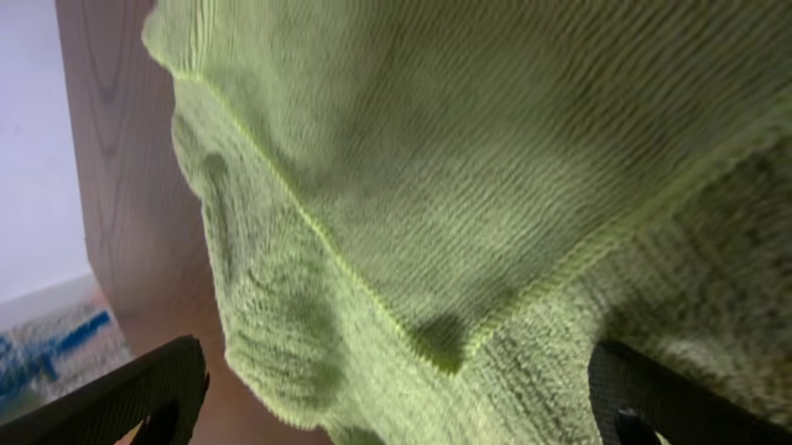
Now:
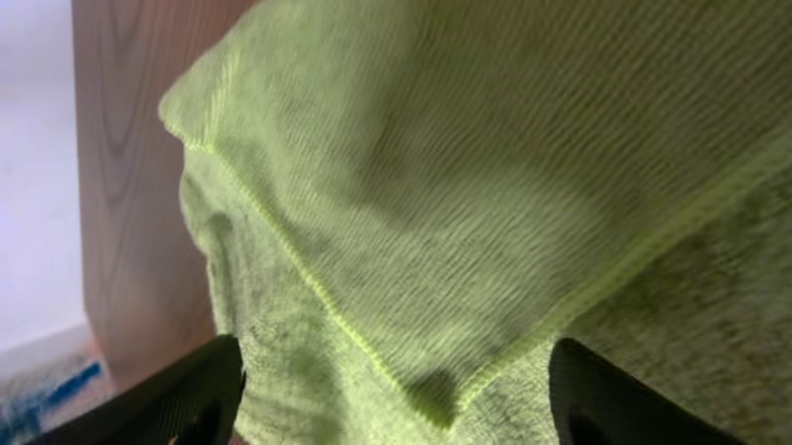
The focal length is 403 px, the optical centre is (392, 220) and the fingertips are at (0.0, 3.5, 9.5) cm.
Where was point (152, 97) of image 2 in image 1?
[137, 26]
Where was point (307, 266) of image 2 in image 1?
[305, 203]
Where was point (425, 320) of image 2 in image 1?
[433, 260]
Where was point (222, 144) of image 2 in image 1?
[211, 70]
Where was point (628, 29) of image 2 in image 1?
out of view
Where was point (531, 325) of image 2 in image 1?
[553, 263]
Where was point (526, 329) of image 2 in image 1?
[547, 268]
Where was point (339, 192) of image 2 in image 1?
[341, 119]
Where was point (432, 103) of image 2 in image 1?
[444, 13]
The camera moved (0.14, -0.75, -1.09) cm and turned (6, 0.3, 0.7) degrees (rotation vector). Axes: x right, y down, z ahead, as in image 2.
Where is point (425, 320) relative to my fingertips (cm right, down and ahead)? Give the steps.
In image 1: (433, 260)
Lens distortion: small
Corrected for the turn = (433, 260) rotated by (-6, -0.3, -0.7) degrees = (432, 303)
Shift in y = 303 - 320 = -17 px
Pixels from centre = 303 - 220 = 83 px
Depth = (focal length · move down - pixels from centre · move ahead) / shift = (403 · (-0.75) - 83 · (-1.09)) / (-17) = (-302.25 - (-90.47)) / (-17) = -211.78 / (-17) = 12.5 cm
Right of the camera = (x - centre x) · depth / focal length = (425 - 392) · 12.5 / 403 = 1.0 cm
Down from the camera = (y - centre y) · depth / focal length = (320 - 220) · 12.5 / 403 = 3.1 cm
Offset = (right, down, depth) - fingertips = (1.0, 3.1, 12.5) - (0.0, 3.5, 9.5) = (1.0, -0.4, 3.0) cm
Would the fingertips close on that exact spot? no
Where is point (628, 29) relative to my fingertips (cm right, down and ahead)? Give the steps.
In image 1: out of view, so can't triangulate
Estimated depth ≈ 8.1 cm
Right of the camera = (x - centre x) · depth / focal length = (628 - 392) · 8.1 / 403 = 4.7 cm
Down from the camera = (y - centre y) · depth / focal length = (29 - 220) · 8.1 / 403 = -3.8 cm
Offset = (right, down, depth) - fingertips = (4.7, -3.8, 8.1) - (0.0, 3.5, 9.5) = (4.7, -7.3, -1.4) cm
Would the fingertips close on that exact spot? no
